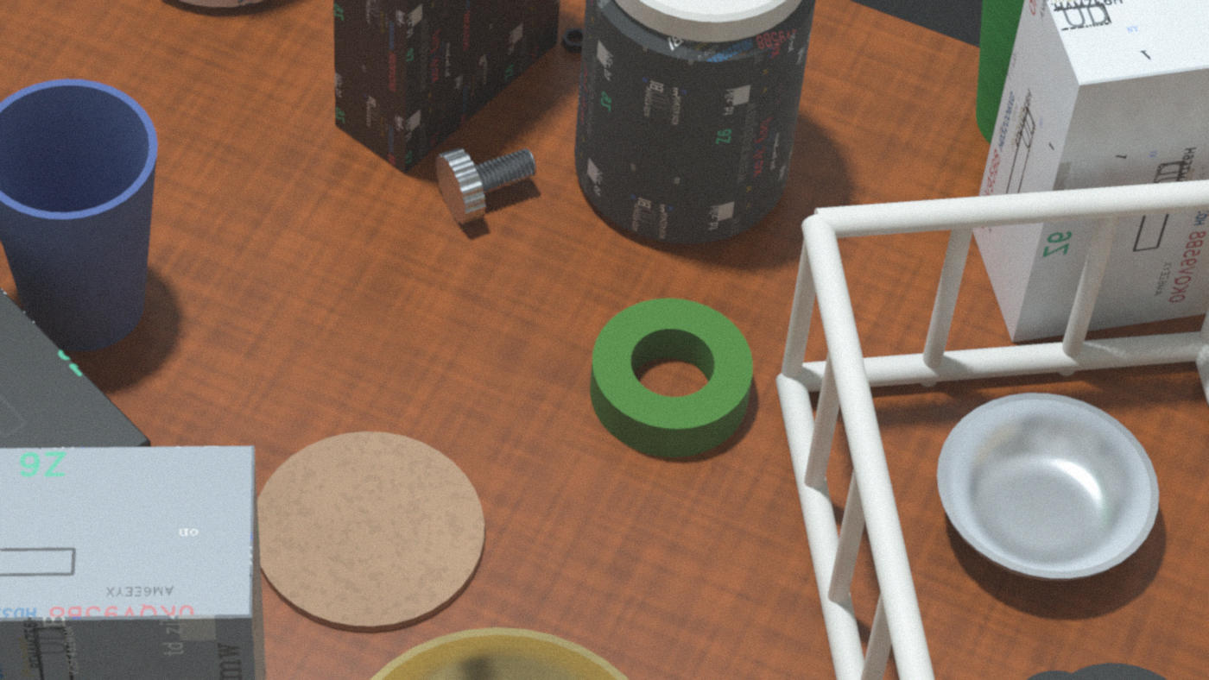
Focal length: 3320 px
camera-to-bolt at (477, 179) distance: 1.3 m.
depth of the nut at (570, 35): 1.4 m.
viewer distance to the bowl at (1047, 487): 1.3 m.
the coaster at (369, 532) distance from lens: 1.2 m.
